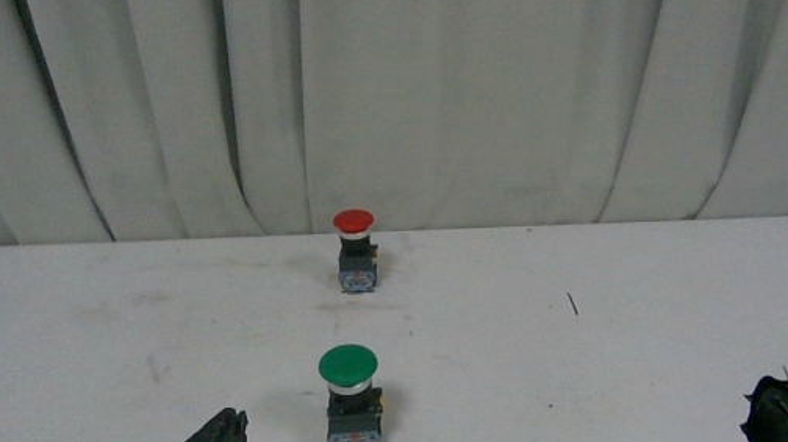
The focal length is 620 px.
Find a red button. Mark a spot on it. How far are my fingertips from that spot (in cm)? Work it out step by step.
Where the fingertips would meet: at (471, 411), depth: about 10.0 cm
Red button: at (351, 221), depth: about 58.6 cm
Forward = object depth - fingertip depth = 58.6 - 10.0 = 48.6 cm
Right of the fingertips: about -7.5 cm
Down from the fingertips: about -7.0 cm
Distance = sqrt(forward^2 + right^2 + down^2) = sqrt(48.6^2 + (-7.5)^2 + (-7.0)^2) = 49.7 cm
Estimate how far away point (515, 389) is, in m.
0.495
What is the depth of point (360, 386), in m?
0.400
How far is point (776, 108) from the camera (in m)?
0.641
